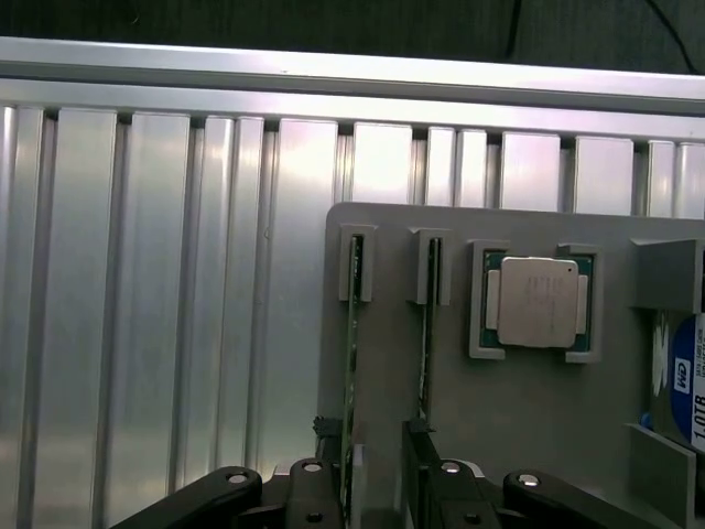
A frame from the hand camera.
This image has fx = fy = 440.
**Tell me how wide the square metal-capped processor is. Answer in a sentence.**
My estimate is 38 mm.

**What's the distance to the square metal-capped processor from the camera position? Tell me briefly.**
Depth: 209 mm.

